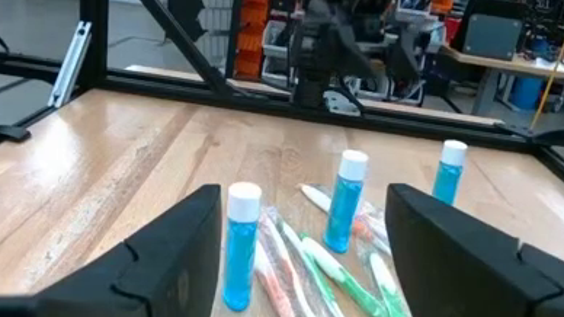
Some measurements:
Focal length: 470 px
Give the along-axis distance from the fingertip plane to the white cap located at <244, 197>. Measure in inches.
Roughly 7 inches.
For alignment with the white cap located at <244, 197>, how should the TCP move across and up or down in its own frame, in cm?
2 centimeters to the left; 10 centimeters down.
